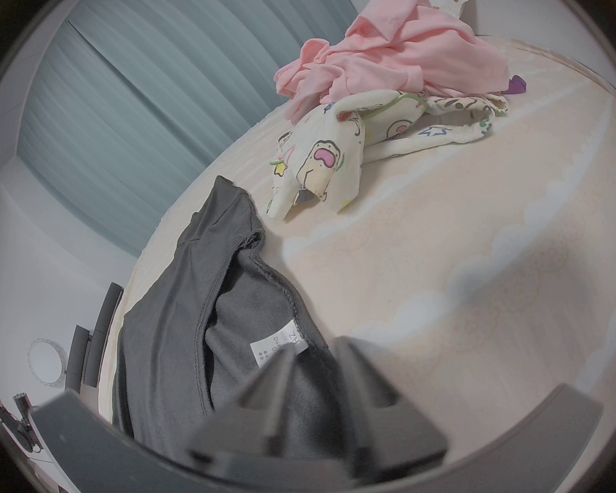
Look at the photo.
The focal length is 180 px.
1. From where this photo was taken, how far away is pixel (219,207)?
26.2 centimeters.
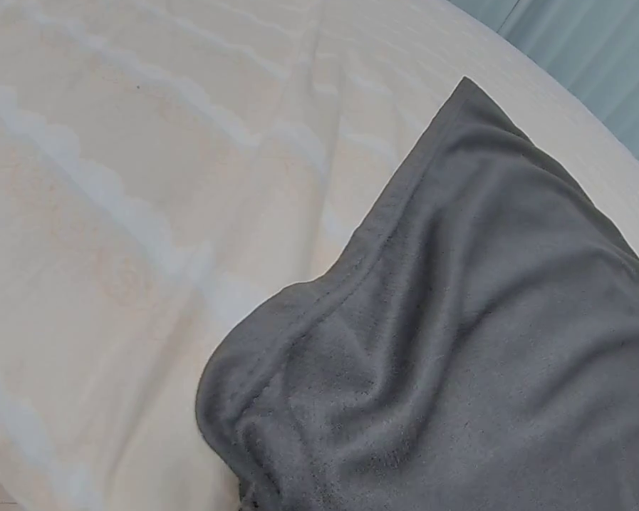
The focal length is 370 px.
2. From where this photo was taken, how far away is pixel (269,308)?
12.2 centimeters.
